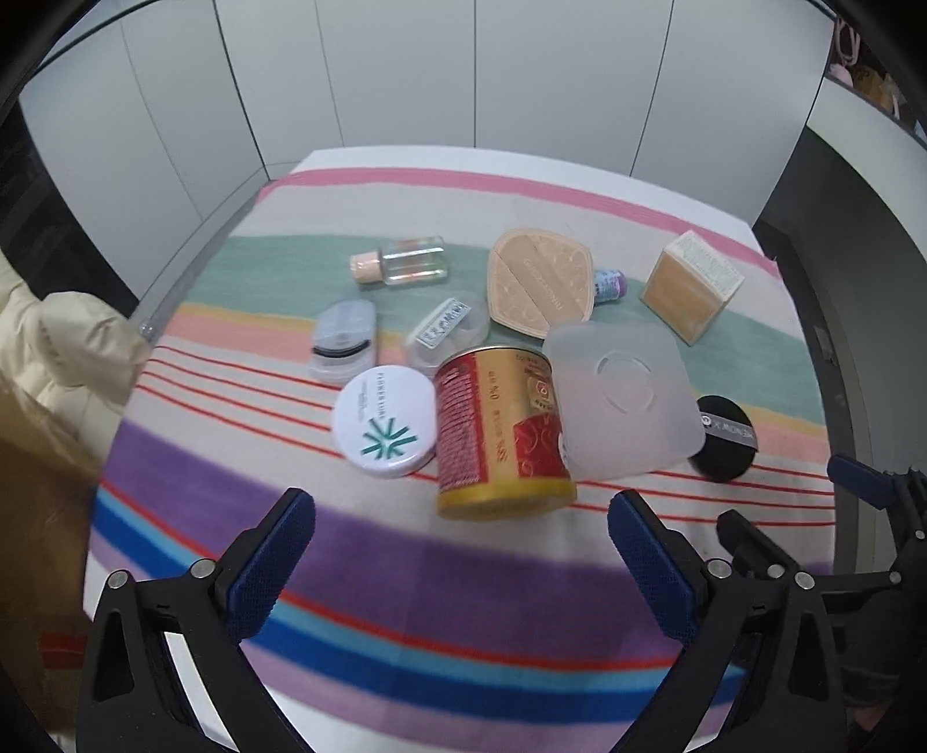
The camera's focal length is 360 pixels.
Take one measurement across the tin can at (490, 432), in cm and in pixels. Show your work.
True size ~ 4.7 cm
Opposite edges: (438, 433), (560, 431)
Size in the image = sqrt((560 - 438)**2 + (433 - 431)**2) = 122 px
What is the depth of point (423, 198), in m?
0.272
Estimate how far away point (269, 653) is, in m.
0.125
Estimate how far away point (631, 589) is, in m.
0.141
